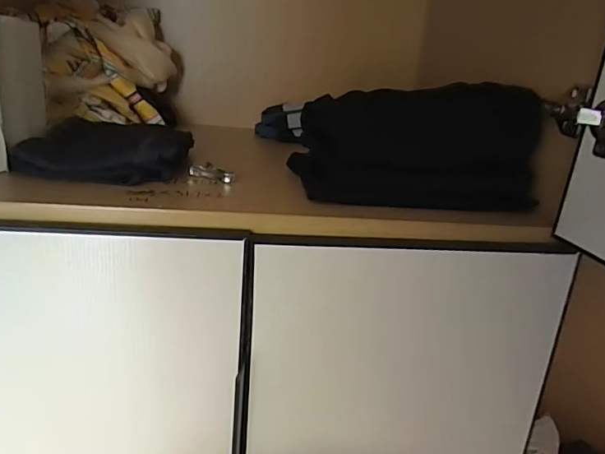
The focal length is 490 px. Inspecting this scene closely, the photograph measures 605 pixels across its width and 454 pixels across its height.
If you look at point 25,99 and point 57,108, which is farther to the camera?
point 57,108

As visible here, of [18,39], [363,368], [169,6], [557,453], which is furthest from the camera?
[557,453]

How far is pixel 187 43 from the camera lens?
0.887m

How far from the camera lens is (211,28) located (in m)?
0.883

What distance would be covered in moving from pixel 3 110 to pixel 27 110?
53 millimetres

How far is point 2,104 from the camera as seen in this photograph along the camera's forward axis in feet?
1.613

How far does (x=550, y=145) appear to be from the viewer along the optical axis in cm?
52.4

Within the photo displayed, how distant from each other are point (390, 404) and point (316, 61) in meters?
0.602

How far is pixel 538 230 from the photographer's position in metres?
0.495

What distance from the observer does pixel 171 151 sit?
510 millimetres

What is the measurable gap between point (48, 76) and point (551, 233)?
601mm

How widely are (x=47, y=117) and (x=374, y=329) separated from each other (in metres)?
0.516

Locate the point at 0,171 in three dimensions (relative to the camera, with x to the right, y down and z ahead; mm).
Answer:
(-303, -56, 498)

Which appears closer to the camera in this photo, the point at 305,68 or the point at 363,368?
the point at 363,368

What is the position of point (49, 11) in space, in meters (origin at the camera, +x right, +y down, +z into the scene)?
(-0.352, -0.299, 0.690)

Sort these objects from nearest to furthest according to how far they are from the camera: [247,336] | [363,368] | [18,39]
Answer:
[247,336] → [18,39] → [363,368]

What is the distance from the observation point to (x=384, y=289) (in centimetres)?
69.1

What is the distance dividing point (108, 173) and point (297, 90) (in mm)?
519

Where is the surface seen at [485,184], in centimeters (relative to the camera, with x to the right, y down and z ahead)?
(21.5, -5.0, 58.3)

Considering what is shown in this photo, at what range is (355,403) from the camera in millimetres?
736

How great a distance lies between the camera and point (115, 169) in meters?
0.492

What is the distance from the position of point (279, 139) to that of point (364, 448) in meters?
0.503

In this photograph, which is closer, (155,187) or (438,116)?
(155,187)
